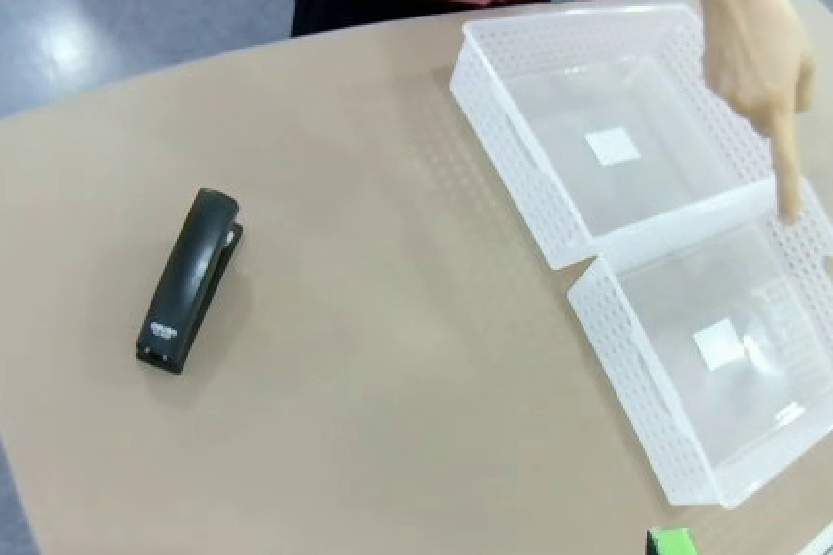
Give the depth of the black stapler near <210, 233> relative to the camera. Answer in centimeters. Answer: 43.8
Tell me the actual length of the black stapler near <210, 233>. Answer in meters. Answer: 0.119
